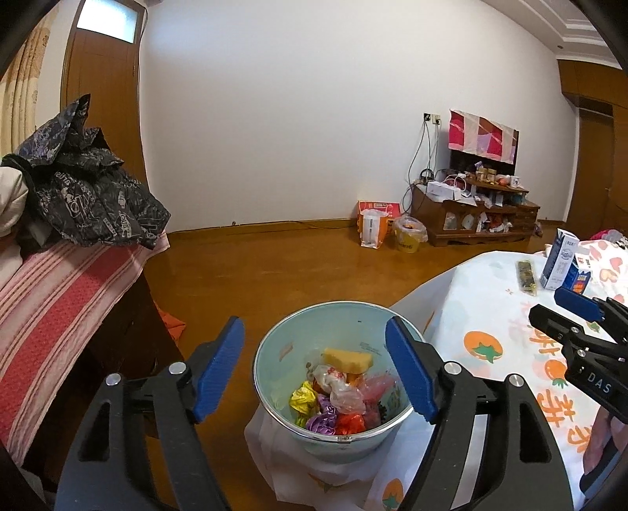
Verify: the spot at pixel (442, 251) has smaller depth from the camera than the spot at pixel (387, 446). no
Verify: the spot at pixel (438, 84) has smaller depth from the camera than the spot at pixel (427, 357). no
Verify: the spot at pixel (252, 228) has smaller depth from the camera than the spot at pixel (234, 142). no
Give the depth of the spot at pixel (395, 160) relative to the camera. 1.92 m
Distance, the spot at pixel (427, 357) to the spot at pixel (387, 446)? 0.32 m
So how far is the spot at pixel (438, 84) from the spot at pixel (395, 160)? 0.90 m
